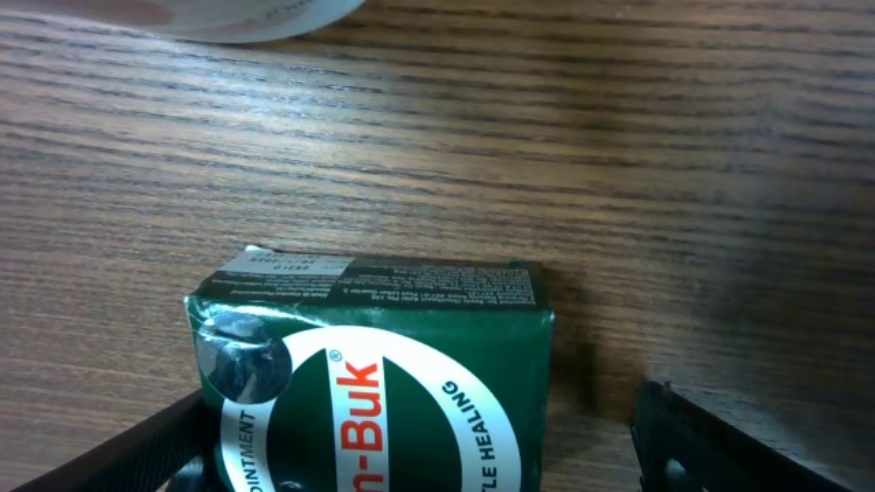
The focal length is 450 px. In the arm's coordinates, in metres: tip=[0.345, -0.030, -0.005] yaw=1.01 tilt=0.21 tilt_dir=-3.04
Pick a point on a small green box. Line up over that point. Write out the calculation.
Small green box: pixel (375, 356)
Going straight down, the gripper lands at: (433, 403)
Gap right in the image ~ -0.007 m
Gap up in the image ~ 0.020 m
Image right, in the arm's axes = (cos(yaw), sin(yaw)) = (cos(1.01), sin(1.01)) = (0.532, 0.847)
Image up, in the arm's axes = (-sin(yaw), cos(yaw)) = (-0.847, 0.532)
Move = gap right * image right + gap up * image up = -0.007 * (0.532, 0.847) + 0.020 * (-0.847, 0.532) = (-0.021, 0.005) m
New position = tip + move = (0.345, -0.030) + (-0.021, 0.005) = (0.324, -0.025) m
Distance to move = sqrt((-0.021)**2 + 0.005**2) = 0.022 m
Lined up to begin with (within 0.02 m)? 0.022 >= 0.02, so no
